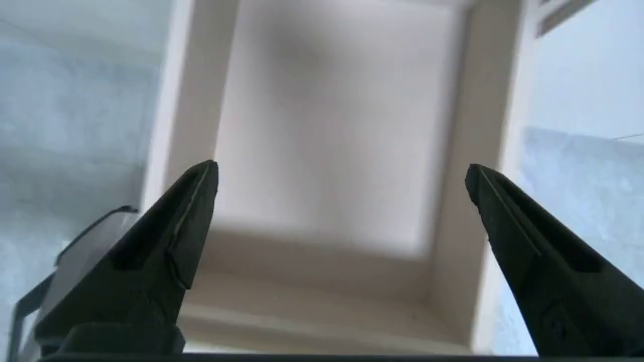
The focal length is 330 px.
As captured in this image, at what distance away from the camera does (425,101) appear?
0.474m

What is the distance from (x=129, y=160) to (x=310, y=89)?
57.0 centimetres

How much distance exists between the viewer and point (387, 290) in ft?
1.474

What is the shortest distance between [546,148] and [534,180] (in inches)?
3.50

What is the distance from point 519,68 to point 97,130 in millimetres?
887

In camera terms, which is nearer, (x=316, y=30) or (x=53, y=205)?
(x=316, y=30)

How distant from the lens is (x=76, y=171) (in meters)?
0.805

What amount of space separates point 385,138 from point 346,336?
276 mm

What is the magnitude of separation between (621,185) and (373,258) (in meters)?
0.810

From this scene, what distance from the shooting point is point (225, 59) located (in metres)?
0.437

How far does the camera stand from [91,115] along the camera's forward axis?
80.3 centimetres

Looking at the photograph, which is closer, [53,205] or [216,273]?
[216,273]

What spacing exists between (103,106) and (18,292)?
508 mm

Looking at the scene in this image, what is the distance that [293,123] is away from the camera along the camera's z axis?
1.528 ft

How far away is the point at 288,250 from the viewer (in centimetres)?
45.6

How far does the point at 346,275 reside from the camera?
45.6cm

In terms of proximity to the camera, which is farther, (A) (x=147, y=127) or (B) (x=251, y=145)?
(A) (x=147, y=127)

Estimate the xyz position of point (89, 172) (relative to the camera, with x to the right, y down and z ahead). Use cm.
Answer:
(-57.1, -1.8, 80.4)

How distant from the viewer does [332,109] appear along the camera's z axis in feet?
1.542

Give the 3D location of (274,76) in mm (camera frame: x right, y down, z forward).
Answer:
(-66, -144, 462)

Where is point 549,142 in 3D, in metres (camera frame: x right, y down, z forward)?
(0.584, -0.095, 0.835)
